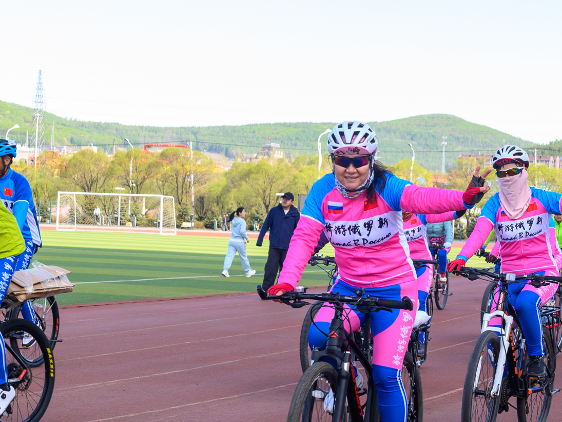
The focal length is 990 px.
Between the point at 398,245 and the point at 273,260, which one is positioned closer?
the point at 398,245

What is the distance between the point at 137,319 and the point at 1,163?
5.82m

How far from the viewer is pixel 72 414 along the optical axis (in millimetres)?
7672

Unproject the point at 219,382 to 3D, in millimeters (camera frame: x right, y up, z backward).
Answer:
(-572, -1592, -9266)

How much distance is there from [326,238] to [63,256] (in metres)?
26.8

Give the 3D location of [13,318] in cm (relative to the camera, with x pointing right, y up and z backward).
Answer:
(-260, -105, -979)

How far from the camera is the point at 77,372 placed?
9.63 m

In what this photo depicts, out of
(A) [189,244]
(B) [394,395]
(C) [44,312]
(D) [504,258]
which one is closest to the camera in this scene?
(B) [394,395]

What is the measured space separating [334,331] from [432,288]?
38.0 ft

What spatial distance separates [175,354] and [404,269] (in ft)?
20.3

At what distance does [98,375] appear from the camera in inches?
374

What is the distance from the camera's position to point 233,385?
9.08 meters

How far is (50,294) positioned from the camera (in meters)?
8.69

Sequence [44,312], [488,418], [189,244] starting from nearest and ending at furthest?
1. [488,418]
2. [44,312]
3. [189,244]

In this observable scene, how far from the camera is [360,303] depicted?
188 inches

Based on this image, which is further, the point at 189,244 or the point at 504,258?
the point at 189,244

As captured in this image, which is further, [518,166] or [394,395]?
[518,166]

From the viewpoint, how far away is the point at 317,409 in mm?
4687

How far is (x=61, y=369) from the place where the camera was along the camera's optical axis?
976cm

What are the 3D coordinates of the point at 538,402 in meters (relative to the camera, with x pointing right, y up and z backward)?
(1.90, -1.41, -7.24)

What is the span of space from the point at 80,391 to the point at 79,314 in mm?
6569

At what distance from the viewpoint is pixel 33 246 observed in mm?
9884

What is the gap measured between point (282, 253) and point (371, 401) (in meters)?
13.8
